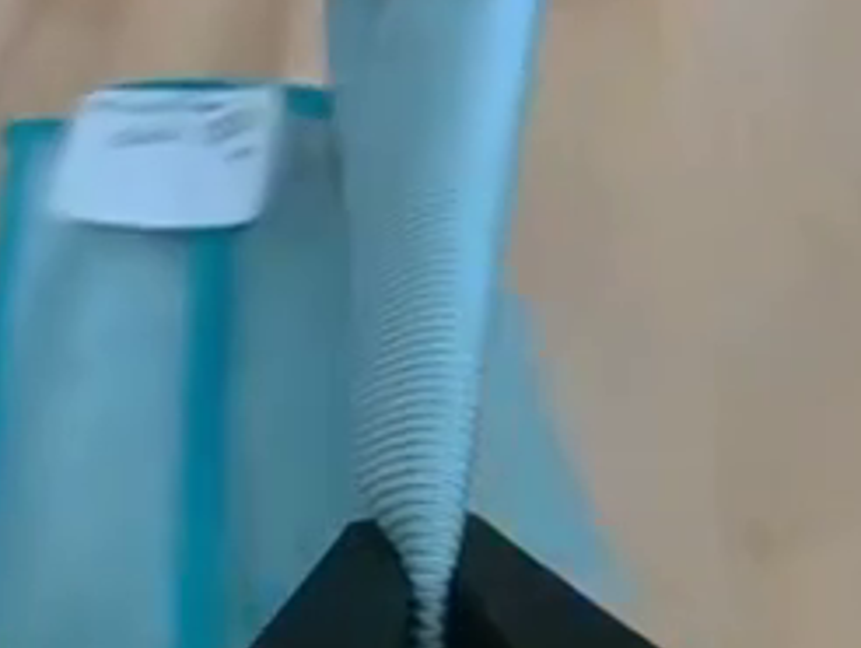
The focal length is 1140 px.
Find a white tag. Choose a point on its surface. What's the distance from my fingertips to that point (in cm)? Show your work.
Where the fingertips would meet: at (408, 563), depth ~ 10.9 cm
White tag: at (166, 148), depth ~ 26.9 cm
Ahead = object depth - fingertip depth = 26.9 - 10.9 = 16.0 cm
Right of the fingertips ~ -4.2 cm
Down from the fingertips ~ -7.1 cm
Straight-line distance = sqrt(ahead**2 + right**2 + down**2) = sqrt(16.0**2 + (-4.2)**2 + (-7.1)**2) = 18.0 cm
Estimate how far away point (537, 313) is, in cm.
24.0
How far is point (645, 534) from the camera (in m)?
0.21
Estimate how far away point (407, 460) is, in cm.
10.4
